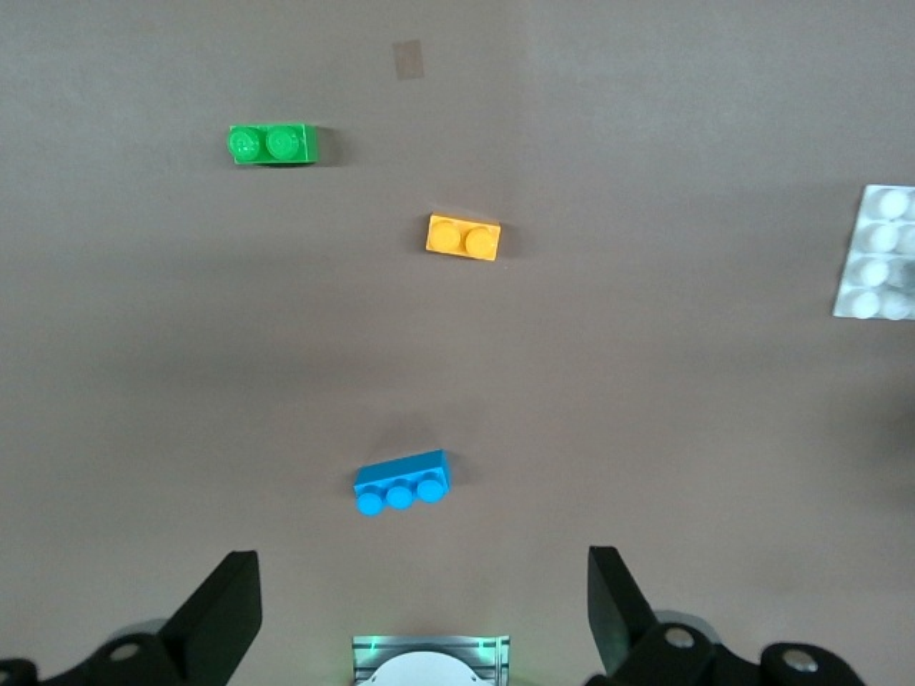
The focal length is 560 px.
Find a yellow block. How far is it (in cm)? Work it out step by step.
Position in the image: (452, 236)
Endpoints: (429, 232), (498, 243)
Size in the image = √((498 − 429)² + (243 − 232)²) = 70 px
Physical size ≈ 6.0 cm
Depth = focal length × physical size / size in the image = 560 × 6.0 / 70 = 48.0 cm
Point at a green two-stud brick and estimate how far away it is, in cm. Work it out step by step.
Position in the image: (255, 143)
Endpoints: (228, 143), (316, 143)
Size in the image = 316 − 228 = 88 px
Physical size ≈ 7.1 cm
Depth = focal length × physical size / size in the image = 560 × 7.1 / 88 = 45.2 cm
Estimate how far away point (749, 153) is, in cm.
50.2
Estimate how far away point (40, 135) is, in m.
0.49
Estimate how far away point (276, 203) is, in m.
0.52
